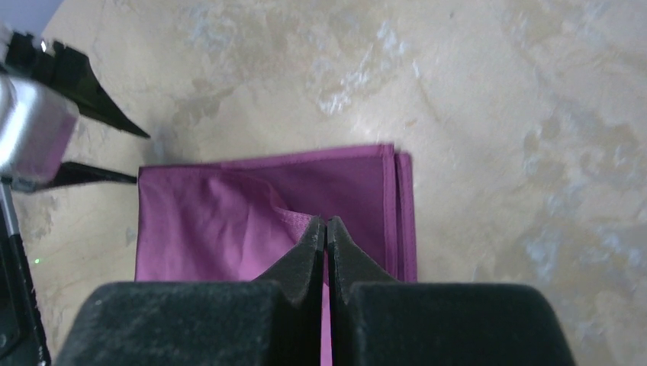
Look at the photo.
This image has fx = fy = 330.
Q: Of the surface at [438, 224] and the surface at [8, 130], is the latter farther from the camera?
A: no
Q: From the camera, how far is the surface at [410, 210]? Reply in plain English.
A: The surface at [410, 210] appears at a camera distance of 20.5 centimeters.
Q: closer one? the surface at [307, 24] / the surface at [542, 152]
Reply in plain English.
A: Between the surface at [307, 24] and the surface at [542, 152], the one that comes first in depth is the surface at [542, 152].
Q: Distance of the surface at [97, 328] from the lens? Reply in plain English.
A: From the lens, the surface at [97, 328] is about 3.1 centimeters away.
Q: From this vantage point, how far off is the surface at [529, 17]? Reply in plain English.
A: Looking through the camera, the surface at [529, 17] is about 18.7 centimeters away.
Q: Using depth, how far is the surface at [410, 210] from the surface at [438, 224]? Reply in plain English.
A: The 3D distance between the surface at [410, 210] and the surface at [438, 224] comes to 1.8 centimeters.
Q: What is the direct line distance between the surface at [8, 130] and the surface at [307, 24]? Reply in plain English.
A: Straight-line distance, the surface at [8, 130] to the surface at [307, 24]: 19.3 centimeters.
